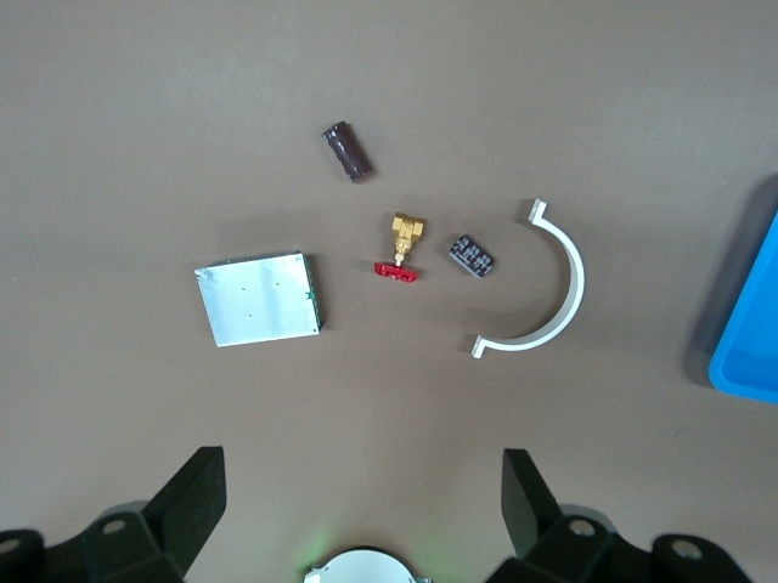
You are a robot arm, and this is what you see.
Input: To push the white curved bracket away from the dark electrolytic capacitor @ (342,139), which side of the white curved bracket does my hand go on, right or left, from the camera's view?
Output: left
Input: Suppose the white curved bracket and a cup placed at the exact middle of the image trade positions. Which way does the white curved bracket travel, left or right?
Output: left
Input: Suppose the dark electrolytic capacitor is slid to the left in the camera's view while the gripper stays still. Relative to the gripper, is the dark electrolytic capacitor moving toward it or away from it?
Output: away from it
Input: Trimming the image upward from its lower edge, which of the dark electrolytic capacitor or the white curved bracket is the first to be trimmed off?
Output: the white curved bracket
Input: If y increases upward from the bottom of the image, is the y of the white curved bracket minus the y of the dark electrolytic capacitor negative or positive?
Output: negative
